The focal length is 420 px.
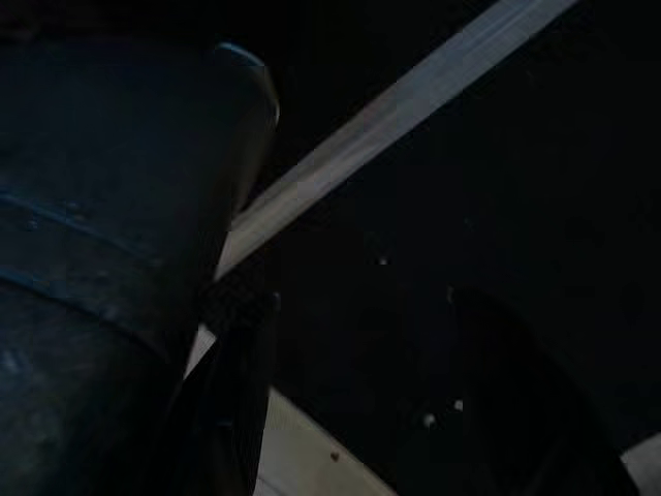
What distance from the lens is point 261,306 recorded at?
3.81 inches

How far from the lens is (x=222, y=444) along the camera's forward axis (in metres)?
0.067
